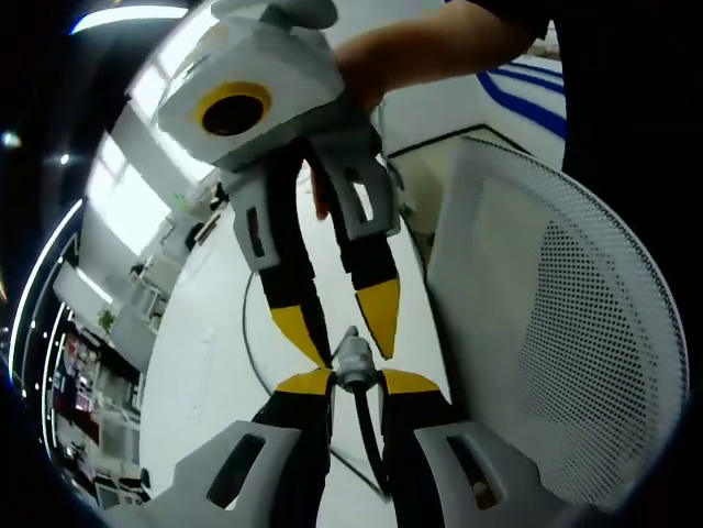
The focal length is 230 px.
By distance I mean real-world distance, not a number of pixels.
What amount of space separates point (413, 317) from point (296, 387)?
0.280 metres

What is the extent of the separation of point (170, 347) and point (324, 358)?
35.11 inches

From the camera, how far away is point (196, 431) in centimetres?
36.1

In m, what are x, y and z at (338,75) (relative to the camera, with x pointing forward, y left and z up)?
(0.065, 0.006, 0.070)

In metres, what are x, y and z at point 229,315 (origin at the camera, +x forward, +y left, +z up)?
(0.560, 0.347, -0.136)

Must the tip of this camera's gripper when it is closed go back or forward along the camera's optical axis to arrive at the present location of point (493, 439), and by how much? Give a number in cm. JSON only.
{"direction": "back", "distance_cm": 7.1}

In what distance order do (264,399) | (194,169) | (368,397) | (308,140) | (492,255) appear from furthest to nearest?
(194,169), (264,399), (368,397), (492,255), (308,140)

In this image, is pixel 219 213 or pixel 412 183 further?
pixel 412 183

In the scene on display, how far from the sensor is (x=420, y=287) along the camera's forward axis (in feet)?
1.195

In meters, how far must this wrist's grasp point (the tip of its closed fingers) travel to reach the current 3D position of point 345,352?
0.016

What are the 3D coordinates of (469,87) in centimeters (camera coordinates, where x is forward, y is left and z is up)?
(155.5, -110.2, 172.3)

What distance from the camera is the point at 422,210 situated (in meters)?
1.571

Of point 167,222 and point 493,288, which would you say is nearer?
point 493,288

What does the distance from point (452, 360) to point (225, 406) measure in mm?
462

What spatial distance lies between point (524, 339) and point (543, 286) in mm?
57

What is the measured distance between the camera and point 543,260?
0.471 ft

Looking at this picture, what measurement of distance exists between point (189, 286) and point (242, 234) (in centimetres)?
98.9

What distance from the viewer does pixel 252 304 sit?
53.7 cm

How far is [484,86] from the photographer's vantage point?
134.8 centimetres

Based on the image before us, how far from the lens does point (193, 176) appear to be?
77.14 inches

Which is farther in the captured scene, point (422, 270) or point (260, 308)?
point (260, 308)

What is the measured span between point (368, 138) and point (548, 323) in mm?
193

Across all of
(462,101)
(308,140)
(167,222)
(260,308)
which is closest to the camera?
(308,140)

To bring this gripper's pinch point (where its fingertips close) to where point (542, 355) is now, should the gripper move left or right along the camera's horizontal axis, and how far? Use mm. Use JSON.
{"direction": "right", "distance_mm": 161}

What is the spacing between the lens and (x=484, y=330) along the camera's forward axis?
0.231m

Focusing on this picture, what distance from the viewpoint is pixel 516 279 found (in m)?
0.178

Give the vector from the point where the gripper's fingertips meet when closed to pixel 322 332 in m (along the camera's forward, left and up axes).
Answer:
(0.013, 0.023, 0.020)
